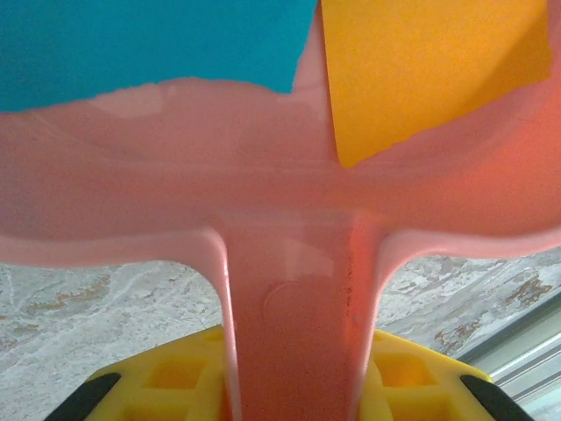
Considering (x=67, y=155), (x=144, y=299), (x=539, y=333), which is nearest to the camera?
(x=67, y=155)

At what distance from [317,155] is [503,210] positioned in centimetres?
4.1

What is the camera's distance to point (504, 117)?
8.0 cm

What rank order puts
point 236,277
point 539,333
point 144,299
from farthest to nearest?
1. point 539,333
2. point 144,299
3. point 236,277

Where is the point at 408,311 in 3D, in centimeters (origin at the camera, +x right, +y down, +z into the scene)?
(5.4, 4.4, 15.0)

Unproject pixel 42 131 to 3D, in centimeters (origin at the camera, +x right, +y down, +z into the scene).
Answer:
(-5.6, -1.8, 7.8)

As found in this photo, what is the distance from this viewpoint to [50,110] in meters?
0.079

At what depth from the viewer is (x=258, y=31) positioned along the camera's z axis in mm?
76

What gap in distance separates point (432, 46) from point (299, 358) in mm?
73

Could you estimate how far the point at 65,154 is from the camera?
0.078 m

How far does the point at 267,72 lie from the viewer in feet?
0.262

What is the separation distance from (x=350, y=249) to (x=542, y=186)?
1.68 inches

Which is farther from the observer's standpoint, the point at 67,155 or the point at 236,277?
the point at 67,155

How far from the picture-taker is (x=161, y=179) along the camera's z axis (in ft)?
0.255

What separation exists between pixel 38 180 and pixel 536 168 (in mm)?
103

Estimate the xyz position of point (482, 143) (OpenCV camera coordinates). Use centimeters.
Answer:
(4.7, -1.6, 8.0)

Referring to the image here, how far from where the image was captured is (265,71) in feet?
0.261

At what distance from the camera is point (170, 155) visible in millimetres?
83

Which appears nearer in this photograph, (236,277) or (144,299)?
(236,277)

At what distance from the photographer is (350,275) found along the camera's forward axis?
0.059 metres

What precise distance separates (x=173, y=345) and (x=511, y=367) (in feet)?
0.682

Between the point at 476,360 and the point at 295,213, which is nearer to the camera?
the point at 295,213
